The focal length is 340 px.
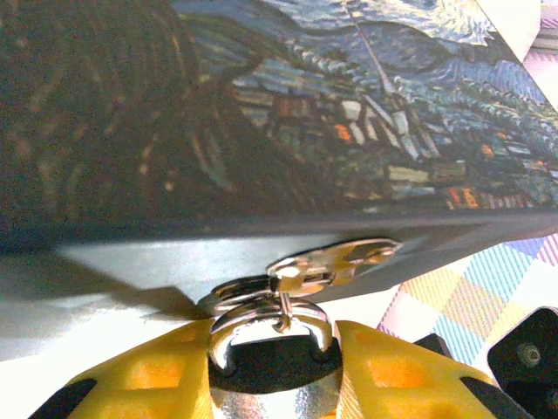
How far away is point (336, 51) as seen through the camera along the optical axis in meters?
0.071

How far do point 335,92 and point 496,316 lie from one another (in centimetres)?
72.1

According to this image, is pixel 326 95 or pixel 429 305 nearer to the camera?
pixel 326 95

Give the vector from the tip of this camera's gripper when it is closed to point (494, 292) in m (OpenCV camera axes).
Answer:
(0.412, 0.118, 0.540)

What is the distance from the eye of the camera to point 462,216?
0.204ft

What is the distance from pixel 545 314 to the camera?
130 mm

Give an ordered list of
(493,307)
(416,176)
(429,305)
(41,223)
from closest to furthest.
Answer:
(41,223) < (416,176) < (493,307) < (429,305)

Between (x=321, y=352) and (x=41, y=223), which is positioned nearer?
(x=41, y=223)

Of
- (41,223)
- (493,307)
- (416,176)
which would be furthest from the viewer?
(493,307)

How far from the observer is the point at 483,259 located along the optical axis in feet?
2.143

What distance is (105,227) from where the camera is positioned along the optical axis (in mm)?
41

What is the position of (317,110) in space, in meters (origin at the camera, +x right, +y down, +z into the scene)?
(0.008, -0.018, 0.061)

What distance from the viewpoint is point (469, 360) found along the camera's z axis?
0.638 m

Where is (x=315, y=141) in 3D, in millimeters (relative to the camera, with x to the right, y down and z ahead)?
(7, -12, 58)

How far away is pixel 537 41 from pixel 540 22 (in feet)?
0.185

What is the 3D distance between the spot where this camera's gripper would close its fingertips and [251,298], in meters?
0.028

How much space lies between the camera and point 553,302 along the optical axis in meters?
0.581

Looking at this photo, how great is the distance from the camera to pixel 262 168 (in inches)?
2.03

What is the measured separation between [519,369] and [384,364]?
0.350 ft

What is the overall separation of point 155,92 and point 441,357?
0.073 m

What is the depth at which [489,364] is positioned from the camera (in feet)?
0.496

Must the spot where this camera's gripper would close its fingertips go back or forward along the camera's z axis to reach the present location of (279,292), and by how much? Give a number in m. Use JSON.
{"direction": "back", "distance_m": 0.022}

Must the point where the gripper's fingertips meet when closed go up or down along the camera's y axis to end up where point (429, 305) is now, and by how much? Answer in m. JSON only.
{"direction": "down", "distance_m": 0.158}

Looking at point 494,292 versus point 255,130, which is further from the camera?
point 494,292

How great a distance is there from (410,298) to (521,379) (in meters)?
0.625

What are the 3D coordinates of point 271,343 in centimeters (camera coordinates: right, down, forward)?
(-0.1, 2.8, 7.3)
